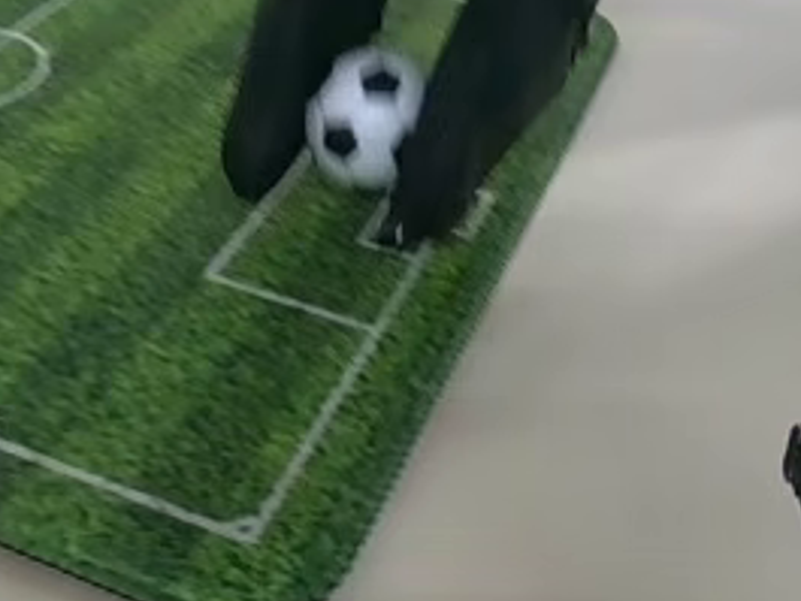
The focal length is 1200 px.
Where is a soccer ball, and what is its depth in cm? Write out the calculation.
Location: (361, 116)
Edges: (337, 181), (384, 54)
Apparent size = √((384 - 337)² + (181 - 54)²) = 135 px
Physical size ≈ 2.2 cm
Distance = focal length × physical size / apparent size = 1200 × 2.2 / 135 = 19.6 cm
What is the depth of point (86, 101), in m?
0.232
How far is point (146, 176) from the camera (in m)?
0.212
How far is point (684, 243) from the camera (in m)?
0.213
